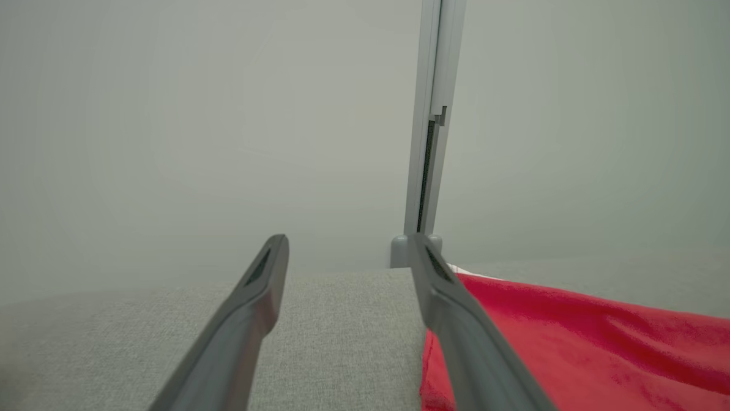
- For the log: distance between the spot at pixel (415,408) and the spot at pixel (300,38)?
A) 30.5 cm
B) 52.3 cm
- B
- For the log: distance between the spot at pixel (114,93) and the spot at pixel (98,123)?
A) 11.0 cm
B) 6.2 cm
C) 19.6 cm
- B
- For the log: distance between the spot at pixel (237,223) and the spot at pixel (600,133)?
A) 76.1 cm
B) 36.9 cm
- A
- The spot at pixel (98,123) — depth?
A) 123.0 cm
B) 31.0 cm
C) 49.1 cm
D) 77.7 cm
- C
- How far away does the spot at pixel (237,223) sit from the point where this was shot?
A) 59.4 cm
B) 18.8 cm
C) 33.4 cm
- A
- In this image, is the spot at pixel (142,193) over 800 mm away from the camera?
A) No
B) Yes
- A
